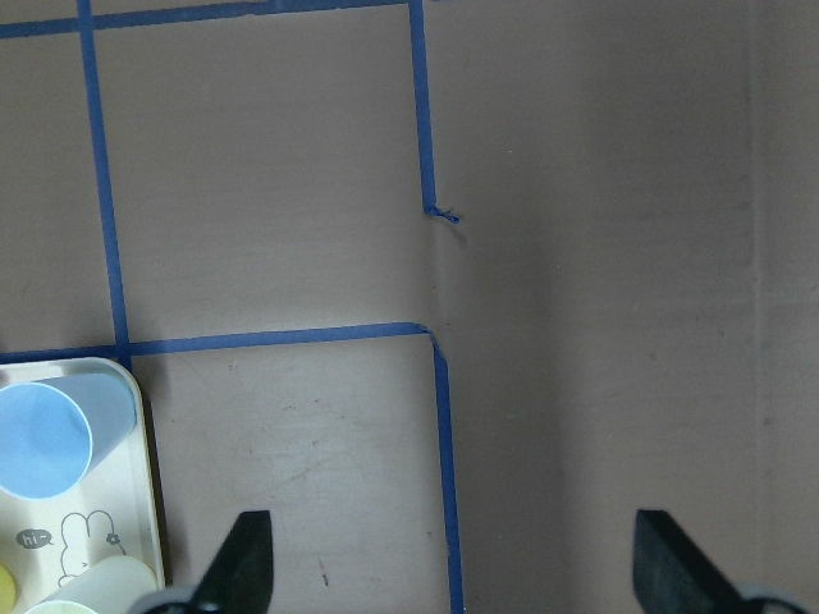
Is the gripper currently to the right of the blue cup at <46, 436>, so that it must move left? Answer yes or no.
Yes
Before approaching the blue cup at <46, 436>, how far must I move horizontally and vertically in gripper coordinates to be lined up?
Left 279mm, down 63mm
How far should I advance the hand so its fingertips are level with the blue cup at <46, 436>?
264mm
